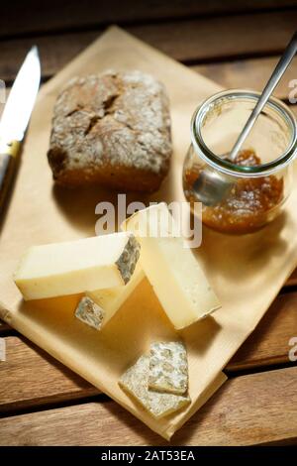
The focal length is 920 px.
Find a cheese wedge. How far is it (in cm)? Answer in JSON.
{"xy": [77, 266], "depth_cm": 62.1}
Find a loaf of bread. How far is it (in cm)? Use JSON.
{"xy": [112, 132], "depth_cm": 67.8}
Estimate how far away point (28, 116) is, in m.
0.723
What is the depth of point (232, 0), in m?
0.842
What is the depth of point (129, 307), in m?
0.650
